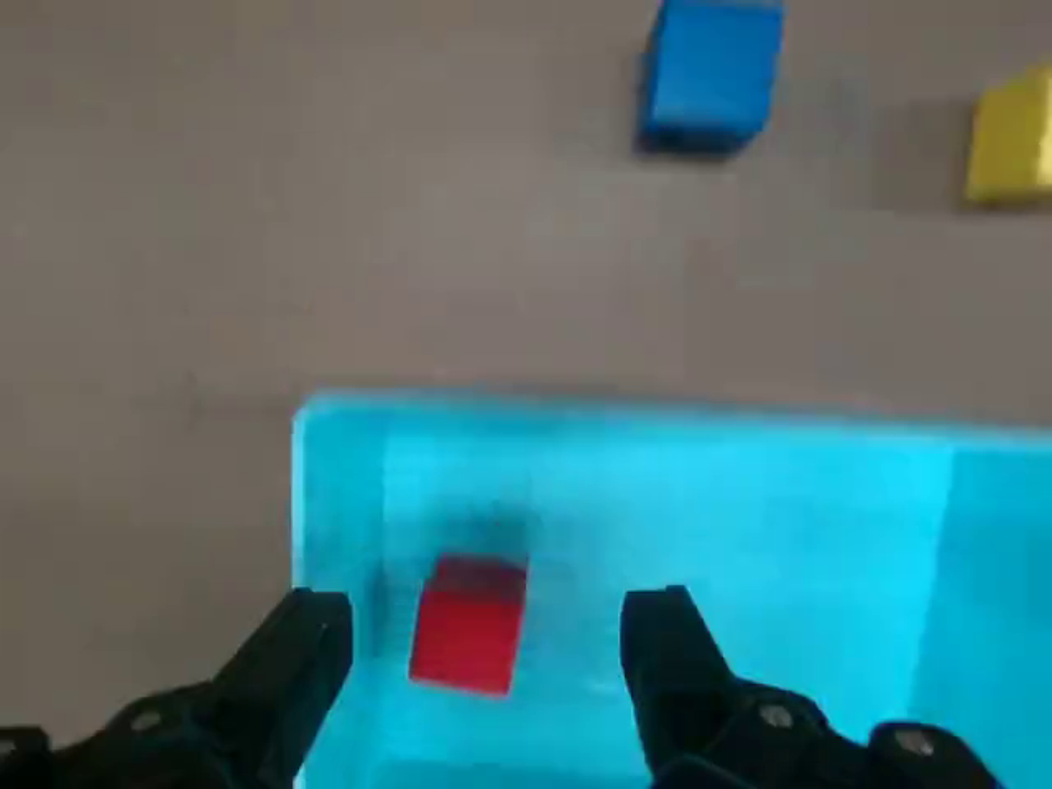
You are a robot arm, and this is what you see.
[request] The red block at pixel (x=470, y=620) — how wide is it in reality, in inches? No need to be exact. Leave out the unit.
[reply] 2
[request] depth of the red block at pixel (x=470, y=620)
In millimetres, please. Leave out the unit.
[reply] 292
